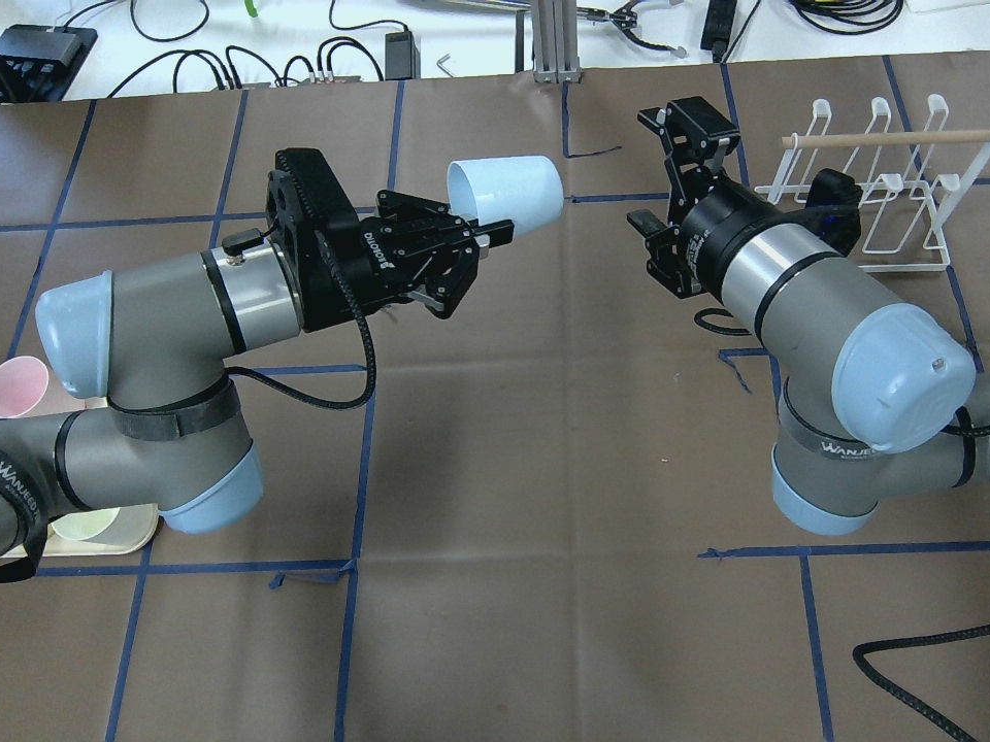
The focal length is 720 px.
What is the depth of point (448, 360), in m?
0.895
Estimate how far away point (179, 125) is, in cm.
108.7
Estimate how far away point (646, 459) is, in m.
0.831
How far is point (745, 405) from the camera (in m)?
0.850
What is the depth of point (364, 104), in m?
1.085
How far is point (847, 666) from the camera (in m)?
0.724
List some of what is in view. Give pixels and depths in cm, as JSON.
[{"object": "aluminium frame post", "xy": [556, 62], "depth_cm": 103.6}, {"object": "black power adapter", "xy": [402, 64], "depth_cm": 118.4}]
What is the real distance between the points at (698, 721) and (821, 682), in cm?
13.0
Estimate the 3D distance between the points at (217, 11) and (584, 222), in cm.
85.2
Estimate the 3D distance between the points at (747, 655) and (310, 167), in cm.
61.7
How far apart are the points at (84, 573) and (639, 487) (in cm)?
63.1
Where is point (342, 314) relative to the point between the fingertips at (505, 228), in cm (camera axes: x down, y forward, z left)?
7.9, -7.7, 11.4
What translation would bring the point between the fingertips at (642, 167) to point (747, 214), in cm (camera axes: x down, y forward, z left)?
7.0, -13.5, -5.3
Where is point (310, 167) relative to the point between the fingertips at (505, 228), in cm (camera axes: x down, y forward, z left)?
-1.6, -12.6, 12.1
